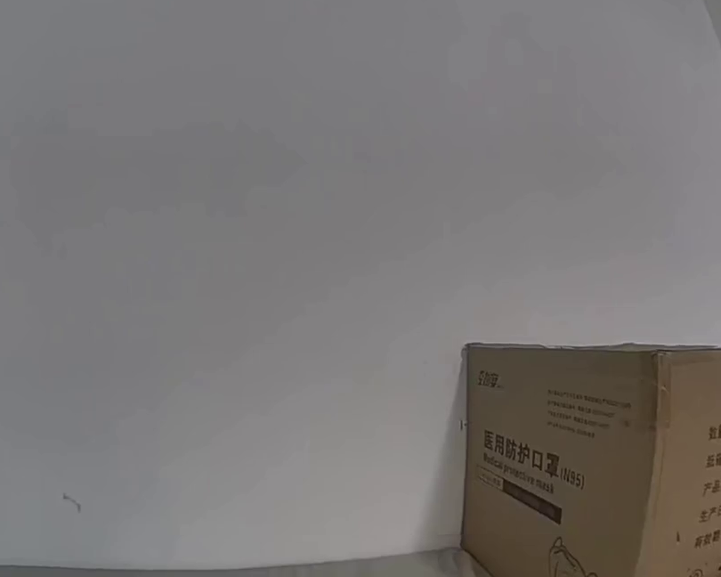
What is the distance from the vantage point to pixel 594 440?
2.401ft

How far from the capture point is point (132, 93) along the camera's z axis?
1.05 m

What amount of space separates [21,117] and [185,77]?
406 mm

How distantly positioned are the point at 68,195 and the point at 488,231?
0.99 metres

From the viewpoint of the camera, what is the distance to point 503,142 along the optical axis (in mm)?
1281

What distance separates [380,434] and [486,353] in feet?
0.98

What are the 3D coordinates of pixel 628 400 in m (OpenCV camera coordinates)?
(0.394, 0.143, 0.667)

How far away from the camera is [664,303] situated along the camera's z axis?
4.522 feet

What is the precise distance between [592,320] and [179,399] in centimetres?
106.8

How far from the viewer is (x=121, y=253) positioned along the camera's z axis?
1.01 m

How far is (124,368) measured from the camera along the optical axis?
0.98 meters

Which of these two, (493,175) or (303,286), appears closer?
(303,286)

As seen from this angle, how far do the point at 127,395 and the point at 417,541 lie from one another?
2.500 feet

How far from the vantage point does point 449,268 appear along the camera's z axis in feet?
3.95

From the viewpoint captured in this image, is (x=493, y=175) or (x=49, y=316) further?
(x=493, y=175)

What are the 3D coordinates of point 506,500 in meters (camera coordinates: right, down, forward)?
(0.319, 0.419, 0.966)

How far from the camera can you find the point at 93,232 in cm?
99.6

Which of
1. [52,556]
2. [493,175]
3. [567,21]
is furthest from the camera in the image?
[567,21]

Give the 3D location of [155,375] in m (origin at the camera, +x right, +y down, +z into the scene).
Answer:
(-0.434, 0.181, 1.000)

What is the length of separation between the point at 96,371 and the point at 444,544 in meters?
0.92

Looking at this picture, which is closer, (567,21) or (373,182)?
(373,182)

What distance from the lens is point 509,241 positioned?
4.112 feet

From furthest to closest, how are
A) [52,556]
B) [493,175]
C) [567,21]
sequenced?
[567,21], [493,175], [52,556]
